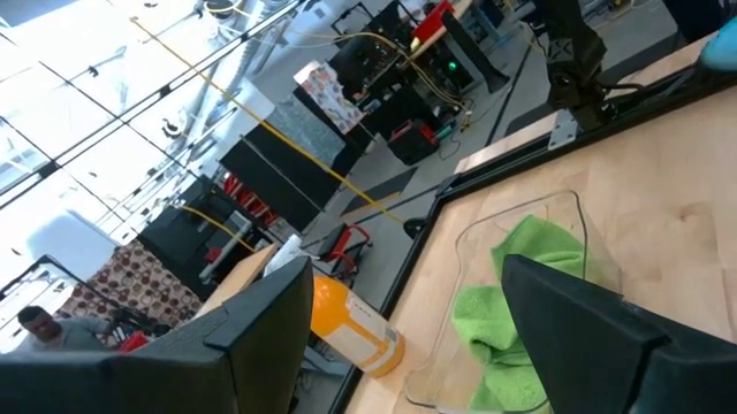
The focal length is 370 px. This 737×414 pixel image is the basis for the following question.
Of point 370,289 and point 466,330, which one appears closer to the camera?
point 466,330

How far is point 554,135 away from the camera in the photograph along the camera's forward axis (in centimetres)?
71.2

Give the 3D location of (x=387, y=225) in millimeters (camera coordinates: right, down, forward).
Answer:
(155, 153, 3719)

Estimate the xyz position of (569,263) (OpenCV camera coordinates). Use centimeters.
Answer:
(21.5, 5.8, 40.5)

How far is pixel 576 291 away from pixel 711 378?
0.031 metres

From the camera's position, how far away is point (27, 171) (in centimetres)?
382.2

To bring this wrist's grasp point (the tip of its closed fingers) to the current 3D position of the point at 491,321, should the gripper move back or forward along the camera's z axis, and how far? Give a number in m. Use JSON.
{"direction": "forward", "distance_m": 0.290}

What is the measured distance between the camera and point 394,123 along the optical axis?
468.5 centimetres

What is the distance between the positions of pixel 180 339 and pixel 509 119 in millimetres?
3686

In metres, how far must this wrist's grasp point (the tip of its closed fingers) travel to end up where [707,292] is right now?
0.386

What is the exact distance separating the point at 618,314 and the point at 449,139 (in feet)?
14.295

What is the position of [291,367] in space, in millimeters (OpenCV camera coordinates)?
(-20, 38, 91)

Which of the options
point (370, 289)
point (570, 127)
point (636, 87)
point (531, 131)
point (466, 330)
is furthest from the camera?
point (370, 289)

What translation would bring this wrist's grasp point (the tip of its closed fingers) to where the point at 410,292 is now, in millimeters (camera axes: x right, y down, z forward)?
(66, 142, 624)

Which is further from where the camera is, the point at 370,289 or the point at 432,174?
the point at 432,174

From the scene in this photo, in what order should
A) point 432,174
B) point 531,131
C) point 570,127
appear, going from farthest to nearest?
point 432,174
point 531,131
point 570,127

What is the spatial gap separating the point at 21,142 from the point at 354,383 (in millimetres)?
4936

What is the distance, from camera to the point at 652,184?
48.1 cm

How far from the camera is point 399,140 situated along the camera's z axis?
14.766 ft

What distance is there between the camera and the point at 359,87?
4.569m

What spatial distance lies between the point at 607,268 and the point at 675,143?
21.8cm

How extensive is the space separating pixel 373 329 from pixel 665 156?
0.480 meters

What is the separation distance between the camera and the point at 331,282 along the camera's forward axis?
0.590m

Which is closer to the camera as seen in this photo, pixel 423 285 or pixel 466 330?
pixel 466 330

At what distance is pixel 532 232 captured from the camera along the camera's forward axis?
44.8cm

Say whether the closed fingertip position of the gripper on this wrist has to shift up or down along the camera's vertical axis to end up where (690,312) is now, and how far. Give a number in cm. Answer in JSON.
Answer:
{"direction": "down", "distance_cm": 7.5}

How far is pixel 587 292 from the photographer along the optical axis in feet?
0.254
